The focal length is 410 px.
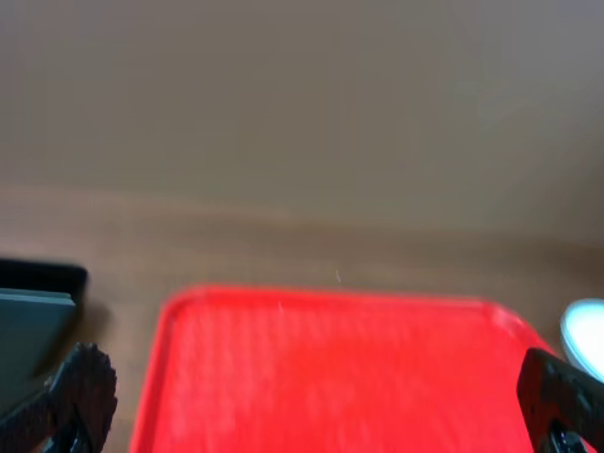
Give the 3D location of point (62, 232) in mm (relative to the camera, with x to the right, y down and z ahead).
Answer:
(-285, 7, 495)

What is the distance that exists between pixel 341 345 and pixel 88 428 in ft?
1.10

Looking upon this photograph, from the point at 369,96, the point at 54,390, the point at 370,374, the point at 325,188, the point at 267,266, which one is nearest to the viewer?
the point at 54,390

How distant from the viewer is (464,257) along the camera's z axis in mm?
624

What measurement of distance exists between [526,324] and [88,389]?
0.53m

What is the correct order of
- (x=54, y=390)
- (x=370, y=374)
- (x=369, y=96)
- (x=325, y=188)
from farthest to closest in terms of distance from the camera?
(x=325, y=188), (x=369, y=96), (x=370, y=374), (x=54, y=390)

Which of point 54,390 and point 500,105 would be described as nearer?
point 54,390

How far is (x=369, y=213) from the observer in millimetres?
679

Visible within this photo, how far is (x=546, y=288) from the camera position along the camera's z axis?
58.2cm

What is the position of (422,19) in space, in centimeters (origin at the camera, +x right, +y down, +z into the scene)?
(16.3, -28.0, 54.5)

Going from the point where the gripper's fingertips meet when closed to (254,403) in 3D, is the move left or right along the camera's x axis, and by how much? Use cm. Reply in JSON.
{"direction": "left", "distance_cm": 4.0}

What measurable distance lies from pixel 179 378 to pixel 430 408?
21.7 centimetres

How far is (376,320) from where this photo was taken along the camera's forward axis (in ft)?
1.47

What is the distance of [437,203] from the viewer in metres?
0.69

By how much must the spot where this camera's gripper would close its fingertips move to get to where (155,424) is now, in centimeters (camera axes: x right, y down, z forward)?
(-10.7, 10.8, 19.9)

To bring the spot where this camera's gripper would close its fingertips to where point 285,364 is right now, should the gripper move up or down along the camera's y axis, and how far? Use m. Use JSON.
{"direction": "down", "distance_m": 0.091}

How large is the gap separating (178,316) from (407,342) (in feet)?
0.77

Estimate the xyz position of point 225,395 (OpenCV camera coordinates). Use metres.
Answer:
(-0.061, 0.136, 0.329)

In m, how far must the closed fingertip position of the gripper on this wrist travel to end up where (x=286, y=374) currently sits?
0.28

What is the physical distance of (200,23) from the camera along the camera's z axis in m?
0.51

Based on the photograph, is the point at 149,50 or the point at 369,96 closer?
the point at 149,50

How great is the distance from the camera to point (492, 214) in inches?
28.21

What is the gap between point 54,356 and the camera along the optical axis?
1.090ft

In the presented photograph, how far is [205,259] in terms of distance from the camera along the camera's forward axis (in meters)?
0.50

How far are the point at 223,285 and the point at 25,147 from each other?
345 mm

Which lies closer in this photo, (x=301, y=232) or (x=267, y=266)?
(x=267, y=266)

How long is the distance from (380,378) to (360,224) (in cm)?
32.2
